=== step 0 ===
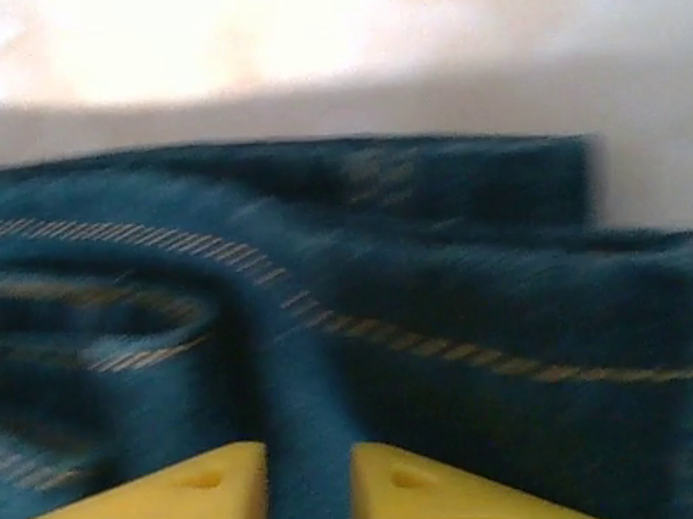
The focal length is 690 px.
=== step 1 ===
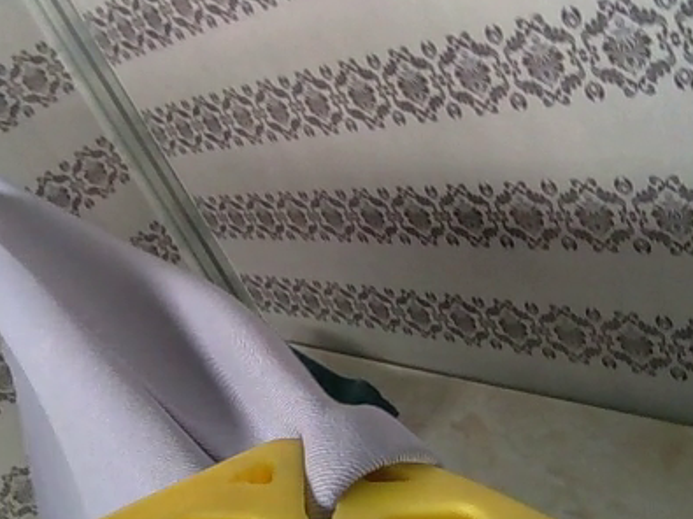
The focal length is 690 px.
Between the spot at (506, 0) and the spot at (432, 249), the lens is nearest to the spot at (506, 0).
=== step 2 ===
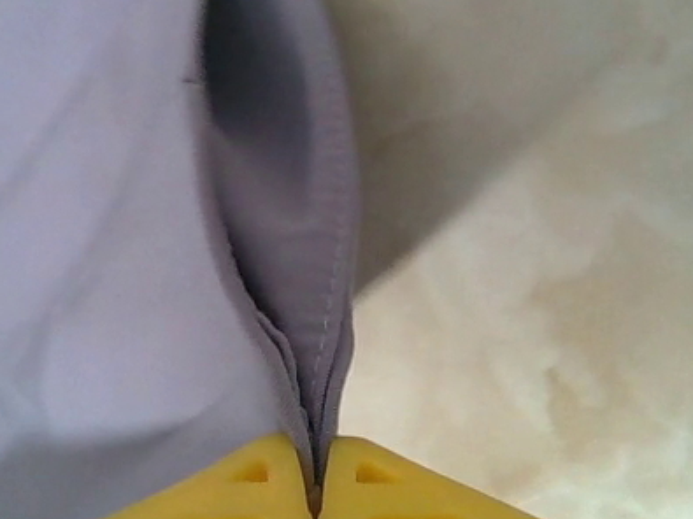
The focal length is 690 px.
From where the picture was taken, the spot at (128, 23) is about 211 mm away.
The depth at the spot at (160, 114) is 207 mm.
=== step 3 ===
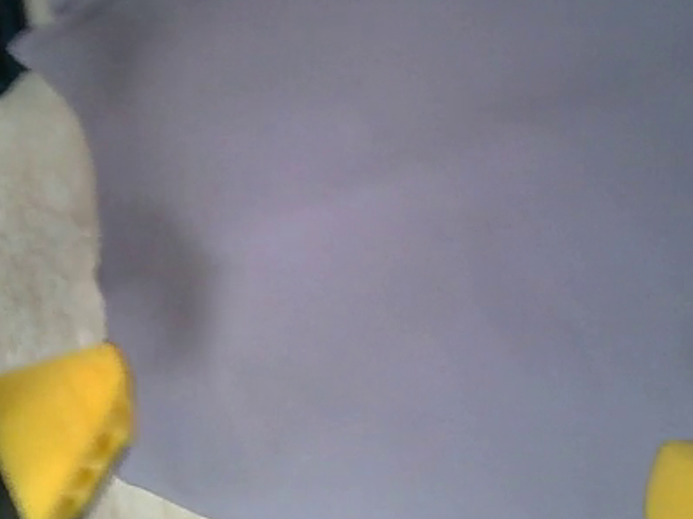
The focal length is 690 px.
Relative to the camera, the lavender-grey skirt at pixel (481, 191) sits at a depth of 170 mm.
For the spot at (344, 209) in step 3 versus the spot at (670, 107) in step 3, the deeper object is the spot at (344, 209) in step 3.
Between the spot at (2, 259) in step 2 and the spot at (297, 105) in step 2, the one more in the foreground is the spot at (297, 105) in step 2.
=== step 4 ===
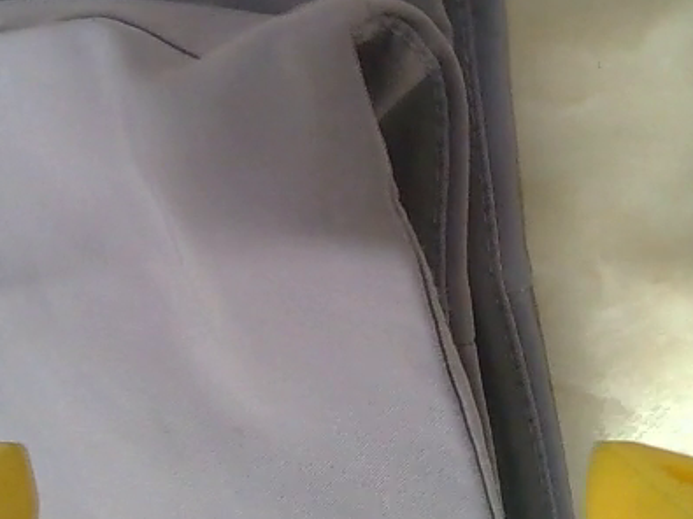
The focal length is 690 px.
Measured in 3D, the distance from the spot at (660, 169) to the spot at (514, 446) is 60 mm.
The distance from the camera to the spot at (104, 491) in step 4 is 225 mm.
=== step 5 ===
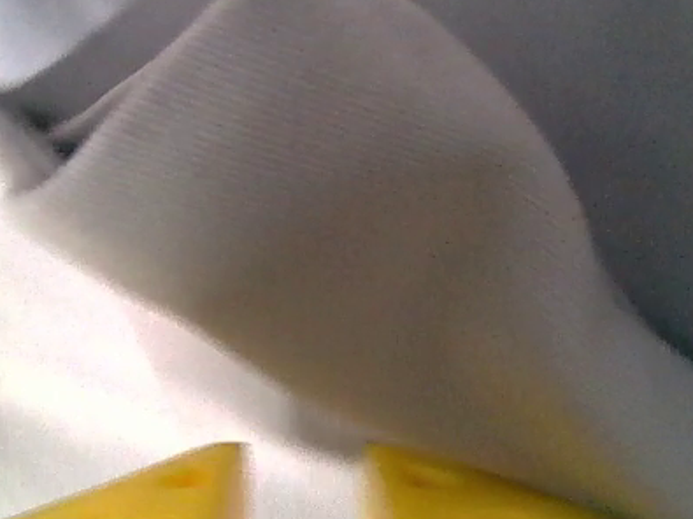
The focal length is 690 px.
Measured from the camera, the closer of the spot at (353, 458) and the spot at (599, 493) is the spot at (599, 493).
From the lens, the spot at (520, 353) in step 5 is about 71 mm away.
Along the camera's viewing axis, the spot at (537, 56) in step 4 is 123 mm out.
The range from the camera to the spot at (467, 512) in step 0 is 74 mm.
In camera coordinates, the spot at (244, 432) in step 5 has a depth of 121 mm.
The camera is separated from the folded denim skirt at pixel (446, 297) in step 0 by 93 mm.
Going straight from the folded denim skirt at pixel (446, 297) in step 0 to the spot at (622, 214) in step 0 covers 28 mm.
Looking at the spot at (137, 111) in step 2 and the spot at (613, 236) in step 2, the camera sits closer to the spot at (613, 236) in step 2.
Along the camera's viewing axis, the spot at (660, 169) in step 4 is 118 mm out.
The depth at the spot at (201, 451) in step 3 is 315 mm.
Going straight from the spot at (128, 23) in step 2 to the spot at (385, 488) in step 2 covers 182 mm.
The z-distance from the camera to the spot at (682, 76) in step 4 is 113 mm.
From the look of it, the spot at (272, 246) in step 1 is 880 mm from the camera.
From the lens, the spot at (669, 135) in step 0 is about 95 mm away.
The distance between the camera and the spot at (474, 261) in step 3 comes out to 176 mm.
